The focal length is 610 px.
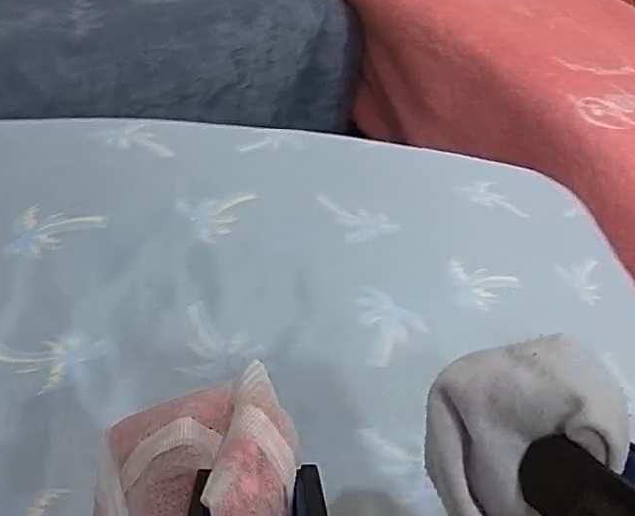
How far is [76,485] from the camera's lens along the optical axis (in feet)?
0.721

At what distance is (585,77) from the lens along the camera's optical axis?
0.555m

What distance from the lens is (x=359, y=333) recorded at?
314 mm

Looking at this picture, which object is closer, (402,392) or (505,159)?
(402,392)

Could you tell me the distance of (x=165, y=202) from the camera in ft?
1.135

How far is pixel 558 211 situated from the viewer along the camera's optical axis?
45.6 cm

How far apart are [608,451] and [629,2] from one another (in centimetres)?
119.2

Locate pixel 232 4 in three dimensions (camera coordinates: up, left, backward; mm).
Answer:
(279, 87, -619)

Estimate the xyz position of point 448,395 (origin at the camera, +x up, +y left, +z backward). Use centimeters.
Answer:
(-3.5, -3.5, -15.3)

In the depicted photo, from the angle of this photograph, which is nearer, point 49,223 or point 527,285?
point 49,223

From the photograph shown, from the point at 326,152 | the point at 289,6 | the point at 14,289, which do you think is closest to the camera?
the point at 14,289

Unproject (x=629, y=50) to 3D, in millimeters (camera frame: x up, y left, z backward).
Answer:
(289, -424, -715)

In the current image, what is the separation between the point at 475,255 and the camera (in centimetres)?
38.5

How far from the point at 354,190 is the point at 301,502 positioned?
1.021 ft

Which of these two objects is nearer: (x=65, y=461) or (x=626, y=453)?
(x=626, y=453)

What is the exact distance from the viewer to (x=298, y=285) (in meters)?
0.327

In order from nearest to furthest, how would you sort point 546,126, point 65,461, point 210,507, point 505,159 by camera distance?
point 210,507 < point 65,461 < point 546,126 < point 505,159

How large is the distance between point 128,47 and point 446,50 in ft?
1.037

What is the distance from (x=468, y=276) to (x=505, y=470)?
0.235 m

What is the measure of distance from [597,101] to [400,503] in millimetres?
443

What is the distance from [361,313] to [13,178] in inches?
8.77

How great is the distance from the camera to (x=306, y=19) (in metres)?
0.664

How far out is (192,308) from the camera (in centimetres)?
29.9
